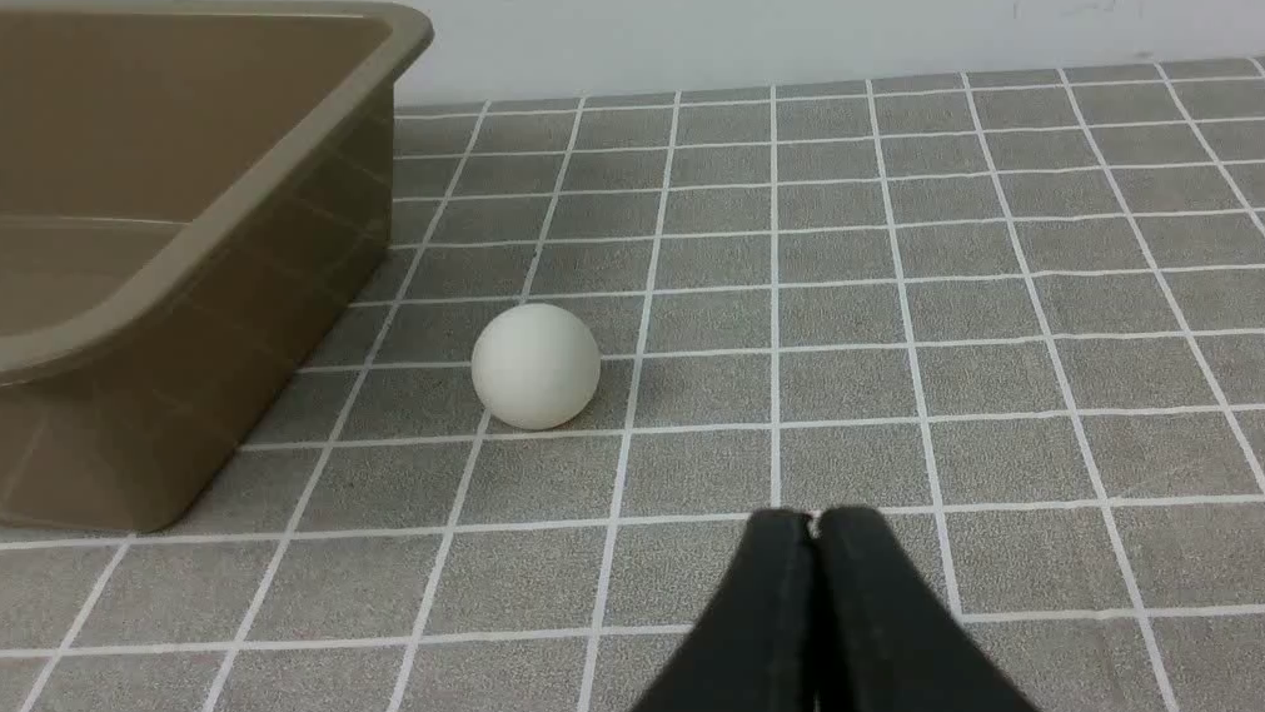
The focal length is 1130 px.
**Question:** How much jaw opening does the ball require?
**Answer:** 40 mm

